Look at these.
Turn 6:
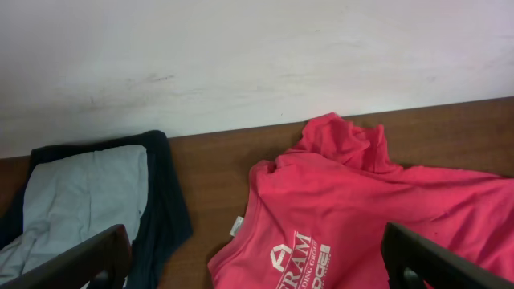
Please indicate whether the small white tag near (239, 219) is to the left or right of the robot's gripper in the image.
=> Left
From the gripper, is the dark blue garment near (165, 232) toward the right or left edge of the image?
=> Left
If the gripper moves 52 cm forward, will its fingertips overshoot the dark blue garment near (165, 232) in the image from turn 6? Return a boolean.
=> True
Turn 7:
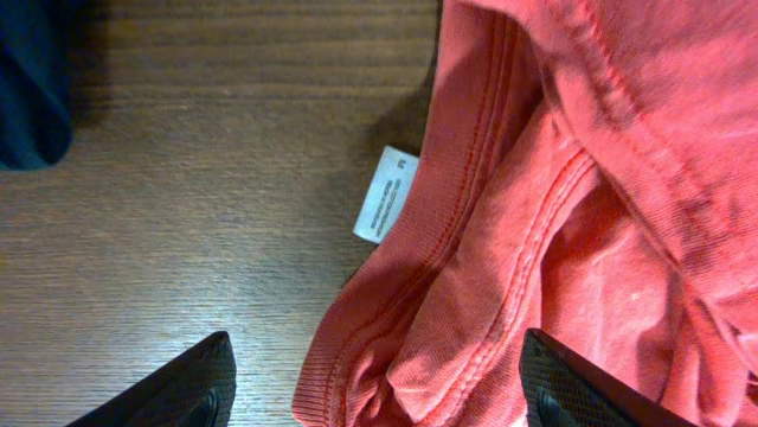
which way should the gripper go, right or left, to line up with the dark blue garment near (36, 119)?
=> Left
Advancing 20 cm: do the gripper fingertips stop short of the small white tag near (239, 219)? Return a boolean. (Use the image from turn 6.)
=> True
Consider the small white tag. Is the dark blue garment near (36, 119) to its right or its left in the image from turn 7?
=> Left
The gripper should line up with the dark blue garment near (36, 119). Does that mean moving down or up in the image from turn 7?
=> Up
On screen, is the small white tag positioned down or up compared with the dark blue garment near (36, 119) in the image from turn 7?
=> Down
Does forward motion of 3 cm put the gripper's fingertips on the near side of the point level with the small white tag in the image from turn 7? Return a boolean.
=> True
